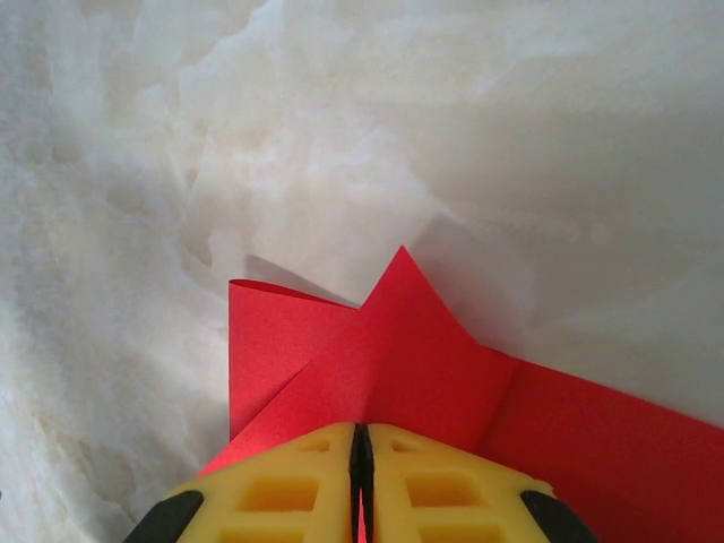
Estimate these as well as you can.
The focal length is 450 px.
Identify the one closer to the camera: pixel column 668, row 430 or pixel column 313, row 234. pixel column 668, row 430
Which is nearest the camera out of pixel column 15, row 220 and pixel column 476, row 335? pixel column 476, row 335
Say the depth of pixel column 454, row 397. 7.9 cm
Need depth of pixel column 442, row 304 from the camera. 7.9 cm
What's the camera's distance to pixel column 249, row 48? 9.6 cm
